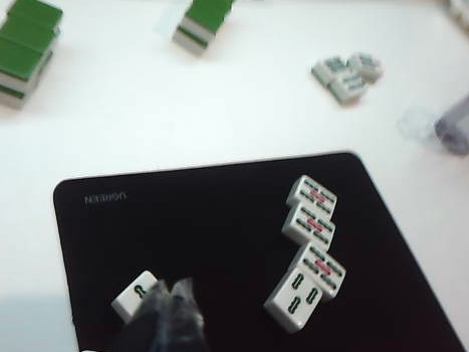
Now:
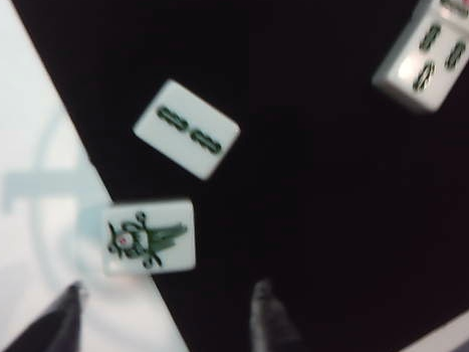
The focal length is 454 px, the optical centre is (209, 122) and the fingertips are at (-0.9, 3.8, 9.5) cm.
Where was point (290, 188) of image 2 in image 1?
out of view
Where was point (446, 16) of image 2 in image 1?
[306, 270]
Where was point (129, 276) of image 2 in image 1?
out of view
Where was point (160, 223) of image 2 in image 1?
out of view
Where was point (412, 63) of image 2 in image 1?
[288, 294]
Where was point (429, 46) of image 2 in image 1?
[297, 286]
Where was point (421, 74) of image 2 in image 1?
[293, 302]
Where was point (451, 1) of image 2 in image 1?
[308, 263]
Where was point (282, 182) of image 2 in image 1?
out of view
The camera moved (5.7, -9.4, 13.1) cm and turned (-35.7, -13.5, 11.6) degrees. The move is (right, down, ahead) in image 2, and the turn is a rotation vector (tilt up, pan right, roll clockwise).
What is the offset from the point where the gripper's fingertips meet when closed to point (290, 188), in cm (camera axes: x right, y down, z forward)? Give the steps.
In image 1: out of view, so can't triangulate
Depth by eye ≈ 24.9 cm
Right of the camera = (x − centre x) × depth ÷ focal length = (290 − 209) × 24.9 ÷ 454 = 4.4 cm
Down from the camera = (y − centre y) × depth ÷ focal length = (188 − 122) × 24.9 ÷ 454 = 3.6 cm
From the fingertips = (right, down, depth) − fingertips = (4.4, 3.6, 24.9) − (-0.9, 3.8, 9.5) = (5.3, -0.2, 15.4) cm
If I closed now, would that point be between the fingertips? no
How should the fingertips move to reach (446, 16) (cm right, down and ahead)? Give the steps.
In image 1: (306, 270)
Lens distortion: small
With the camera's turn undone = (306, 270) rotated by (35.7, 13.5, -11.6) degrees = (431, -60)
Shift in y = -60 − 16 = -76 px
Pixels from centre = -60 − 122 = -182 px
Depth = (focal length × move down − pixels from centre × move ahead) ÷ shift = (454 × (-9.4) − (-182) × 13.1) ÷ (-76) = (-4267.6 − (-2384.2)) ÷ (-76) = -1883.4 ÷ (-76) = 24.8 cm
Right of the camera = (x − centre x) × depth ÷ focal length = (446 − 209) × 24.8 ÷ 454 = 12.9 cm
Down from the camera = (y − centre y) × depth ÷ focal length = (16 − 122) × 24.8 ÷ 454 = -5.8 cm
From the fingertips = (right, down, depth) − fingertips = (12.9, -5.8, 24.8) − (-0.9, 3.8, 9.5) = (13.8, -9.6, 15.3) cm
If I closed now, would that point be between the fingertips? no
